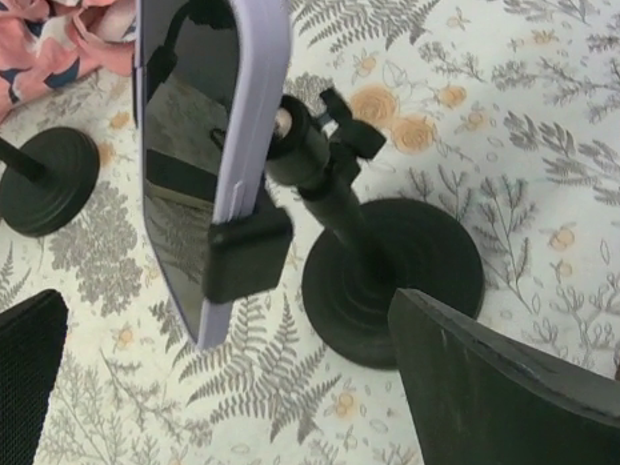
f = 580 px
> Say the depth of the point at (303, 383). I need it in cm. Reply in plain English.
The distance between the lens and the point at (303, 383) is 37.2 centimeters.
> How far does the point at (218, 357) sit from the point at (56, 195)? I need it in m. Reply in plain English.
The segment joining the point at (56, 195) and the point at (218, 357) has a length of 0.223 meters.
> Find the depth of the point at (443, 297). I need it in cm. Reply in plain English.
The depth of the point at (443, 297) is 35.2 centimeters.
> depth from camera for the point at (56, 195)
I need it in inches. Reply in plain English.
From where the picture was taken, the point at (56, 195) is about 19.4 inches away.
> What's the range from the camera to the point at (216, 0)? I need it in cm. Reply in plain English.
The distance from the camera to the point at (216, 0) is 12.7 centimeters.
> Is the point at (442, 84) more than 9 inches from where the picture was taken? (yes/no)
yes
